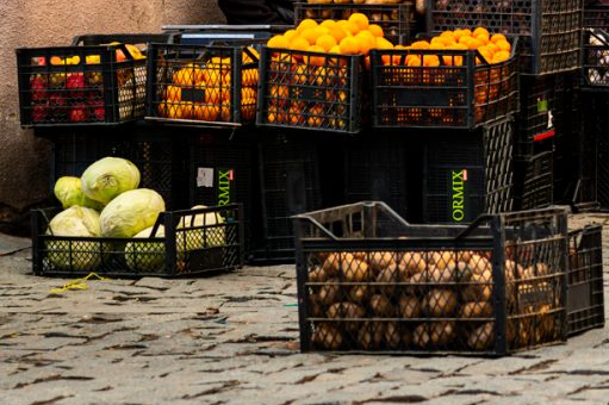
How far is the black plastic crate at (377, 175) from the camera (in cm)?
1375.2
